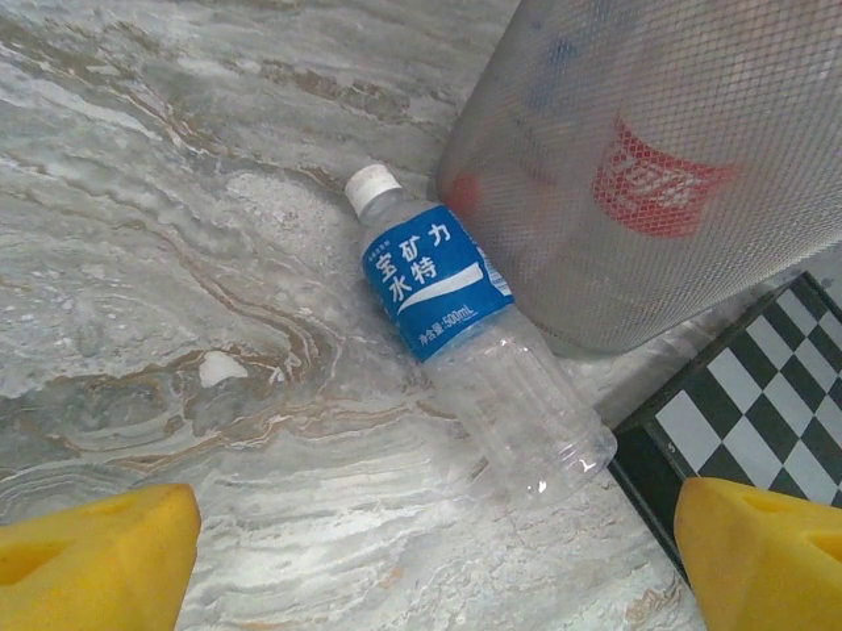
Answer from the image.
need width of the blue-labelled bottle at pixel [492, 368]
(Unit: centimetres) 6.1 centimeters
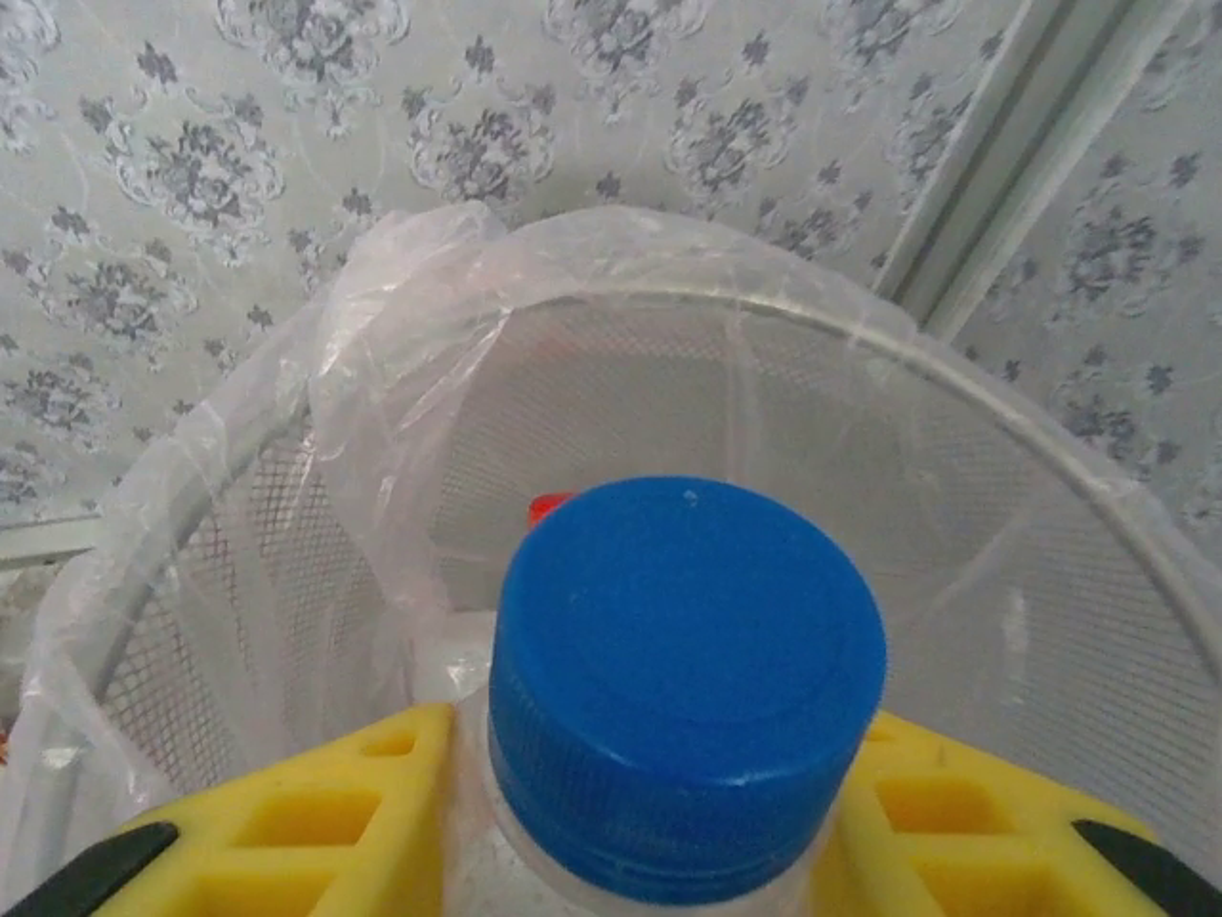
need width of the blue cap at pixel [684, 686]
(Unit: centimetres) 3.1 centimeters
